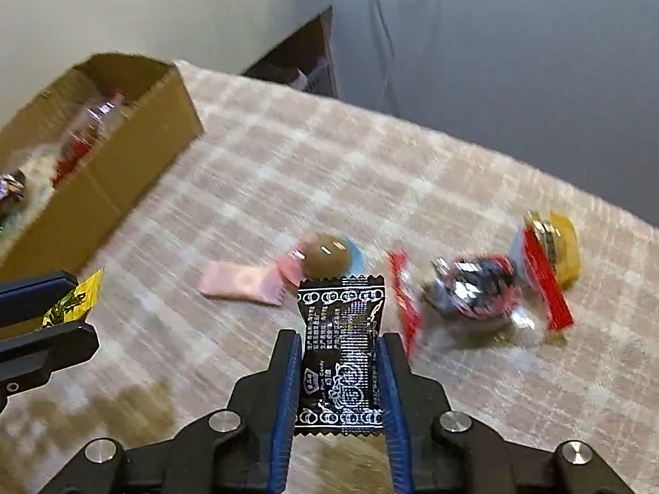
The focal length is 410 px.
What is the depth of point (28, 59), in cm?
31.5
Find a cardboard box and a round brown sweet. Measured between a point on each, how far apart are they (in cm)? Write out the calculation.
Cardboard box: pixel (89, 204), depth: about 24.0 cm
Round brown sweet: pixel (328, 257), depth: about 22.0 cm
Offset in the image plane: about 16.6 cm
Depth offset = 24.0 - 22.0 = 2.0 cm
Distance = sqrt(offset in the image plane^2 + depth offset^2) = sqrt(16.6^2 + 2.0^2) = 16.7 cm
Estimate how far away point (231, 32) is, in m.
0.541
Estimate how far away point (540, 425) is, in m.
0.169
